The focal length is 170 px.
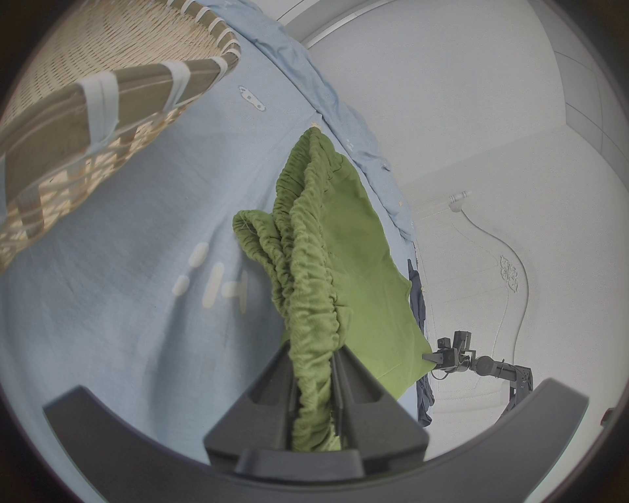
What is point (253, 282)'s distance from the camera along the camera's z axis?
0.114 metres

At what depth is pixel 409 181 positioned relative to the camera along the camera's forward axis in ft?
5.168

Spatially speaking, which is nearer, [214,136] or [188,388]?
[188,388]

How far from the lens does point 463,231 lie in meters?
0.918

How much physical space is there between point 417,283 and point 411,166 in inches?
54.28

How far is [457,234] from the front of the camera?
93.8 centimetres

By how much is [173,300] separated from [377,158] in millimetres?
720

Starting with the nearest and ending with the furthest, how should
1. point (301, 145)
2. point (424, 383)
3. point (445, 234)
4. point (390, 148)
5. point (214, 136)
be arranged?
1. point (301, 145)
2. point (214, 136)
3. point (424, 383)
4. point (445, 234)
5. point (390, 148)

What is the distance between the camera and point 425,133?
3.783 ft

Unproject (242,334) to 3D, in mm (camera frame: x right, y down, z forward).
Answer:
(-45, 52, 96)

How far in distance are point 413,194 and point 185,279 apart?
5.956ft

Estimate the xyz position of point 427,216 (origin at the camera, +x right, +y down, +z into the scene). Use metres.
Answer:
(0.892, -0.277, 1.173)

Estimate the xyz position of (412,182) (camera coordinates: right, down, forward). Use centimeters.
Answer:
(103.5, -72.2, 155.2)

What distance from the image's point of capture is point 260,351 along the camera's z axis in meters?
0.101

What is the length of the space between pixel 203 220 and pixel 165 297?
5.3cm

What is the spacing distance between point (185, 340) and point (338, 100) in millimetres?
628

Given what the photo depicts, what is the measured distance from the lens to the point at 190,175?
0.311 feet

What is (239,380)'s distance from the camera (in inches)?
3.28

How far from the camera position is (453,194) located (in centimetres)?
112.2

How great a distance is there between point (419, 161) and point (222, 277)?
1.913 metres

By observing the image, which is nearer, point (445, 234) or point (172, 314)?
point (172, 314)

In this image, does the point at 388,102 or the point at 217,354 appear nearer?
the point at 217,354

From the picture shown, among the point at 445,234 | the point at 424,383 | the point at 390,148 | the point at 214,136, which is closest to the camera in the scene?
the point at 214,136
